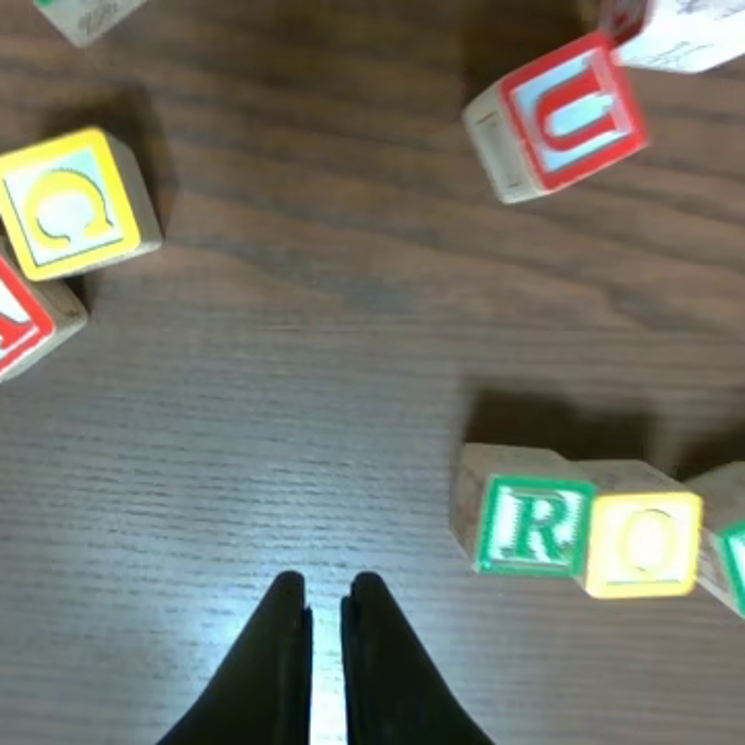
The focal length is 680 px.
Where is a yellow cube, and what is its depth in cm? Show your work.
Position in the image: (65, 183)
Opposite edges: (52, 139), (93, 267)
Size in pixels = sqrt((93 - 52)**2 + (267 - 139)**2) = 134 px
True size ~ 3.1 cm
Depth = focal length * true size / size in pixels = 680 * 3.1 / 134 = 15.7 cm
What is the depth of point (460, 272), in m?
0.197
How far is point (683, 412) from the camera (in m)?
0.209
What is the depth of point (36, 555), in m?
0.205
